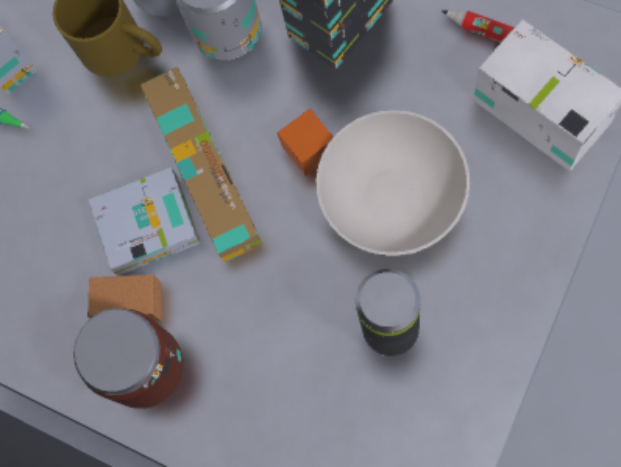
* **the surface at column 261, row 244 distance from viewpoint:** 0.986 m
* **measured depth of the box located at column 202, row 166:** 0.975 m
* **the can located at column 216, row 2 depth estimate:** 0.941 m
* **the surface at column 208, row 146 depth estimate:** 0.980 m
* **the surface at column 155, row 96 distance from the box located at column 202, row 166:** 0.091 m
